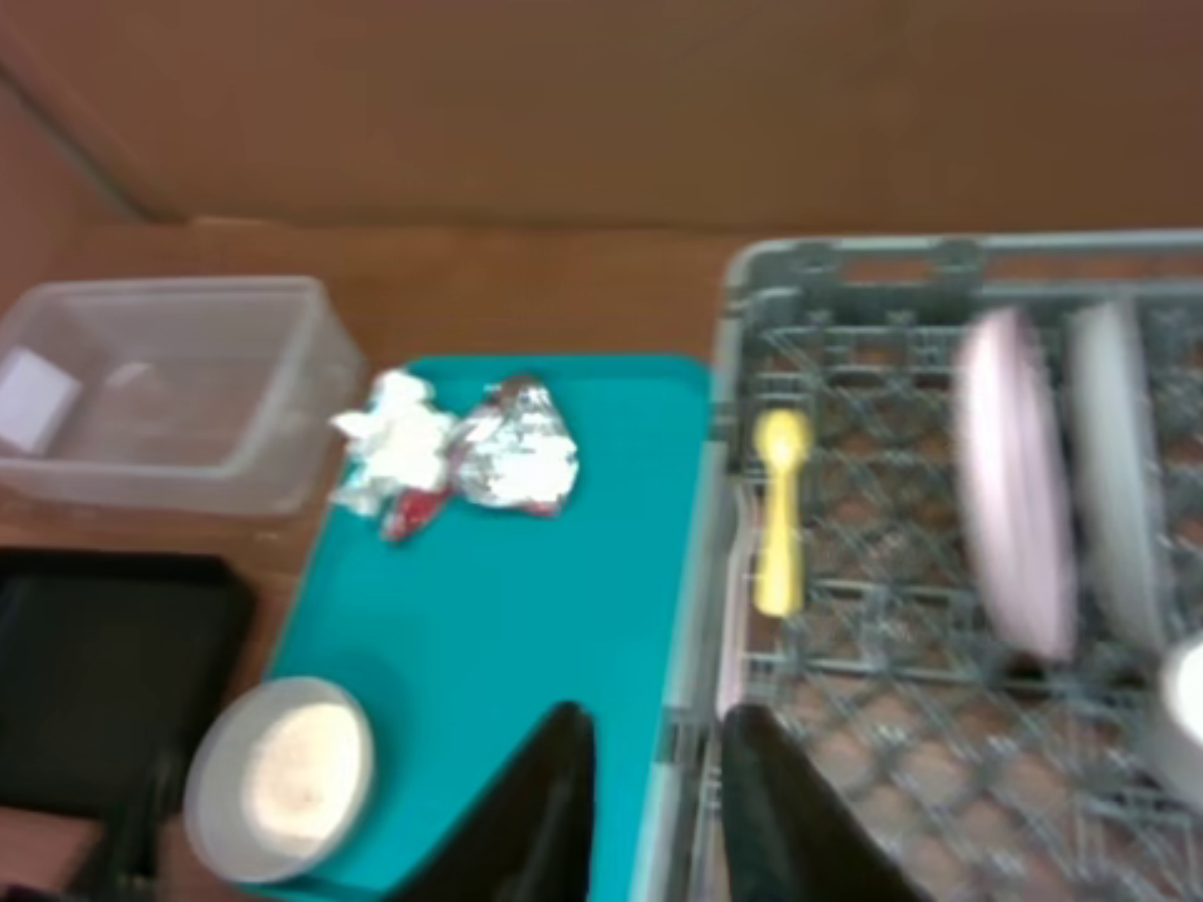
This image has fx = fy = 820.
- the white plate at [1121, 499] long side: 16.0 centimeters.
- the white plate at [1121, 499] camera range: 34.5 centimeters.
